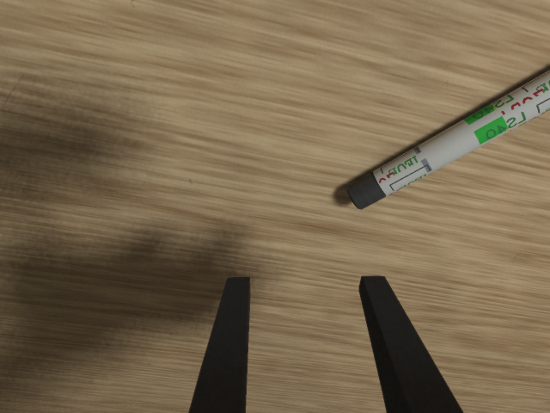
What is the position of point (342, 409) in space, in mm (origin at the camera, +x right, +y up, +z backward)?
(68, -204, -336)

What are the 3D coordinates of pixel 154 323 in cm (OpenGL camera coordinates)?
(-8.6, -8.4, -23.8)

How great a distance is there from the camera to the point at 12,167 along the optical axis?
155mm

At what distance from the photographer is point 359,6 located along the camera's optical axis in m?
0.112

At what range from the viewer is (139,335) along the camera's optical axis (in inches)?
9.77

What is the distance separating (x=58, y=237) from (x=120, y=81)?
0.340 ft

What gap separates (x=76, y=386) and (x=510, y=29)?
39.8cm

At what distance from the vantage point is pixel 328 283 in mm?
207

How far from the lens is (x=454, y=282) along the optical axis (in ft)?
0.672

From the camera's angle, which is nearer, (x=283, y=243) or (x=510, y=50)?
(x=510, y=50)

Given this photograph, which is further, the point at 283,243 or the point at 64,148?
the point at 283,243

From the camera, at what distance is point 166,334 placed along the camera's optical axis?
24.7 cm

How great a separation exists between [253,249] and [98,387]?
0.240 metres

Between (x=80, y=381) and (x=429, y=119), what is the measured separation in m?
0.347

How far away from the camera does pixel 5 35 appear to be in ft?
0.390

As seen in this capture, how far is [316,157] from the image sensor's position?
15.0cm

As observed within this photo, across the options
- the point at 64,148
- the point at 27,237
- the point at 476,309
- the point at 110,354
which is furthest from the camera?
the point at 110,354

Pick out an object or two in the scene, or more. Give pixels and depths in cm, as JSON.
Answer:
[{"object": "marker", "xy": [455, 142], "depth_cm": 13.1}]
